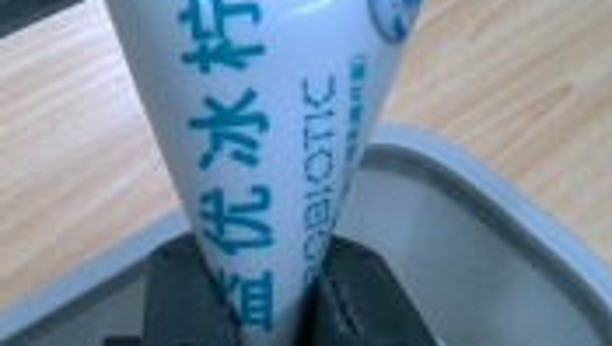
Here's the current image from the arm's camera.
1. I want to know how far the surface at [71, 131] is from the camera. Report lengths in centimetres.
30.5 centimetres.
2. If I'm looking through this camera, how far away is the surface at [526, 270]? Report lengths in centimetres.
14.7 centimetres.
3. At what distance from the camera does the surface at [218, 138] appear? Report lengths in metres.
0.078 metres.
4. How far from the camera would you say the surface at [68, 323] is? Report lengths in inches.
5.0 inches.
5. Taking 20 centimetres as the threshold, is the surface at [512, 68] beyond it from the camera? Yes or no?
Yes.
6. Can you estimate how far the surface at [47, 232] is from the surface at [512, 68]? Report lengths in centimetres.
21.1 centimetres.
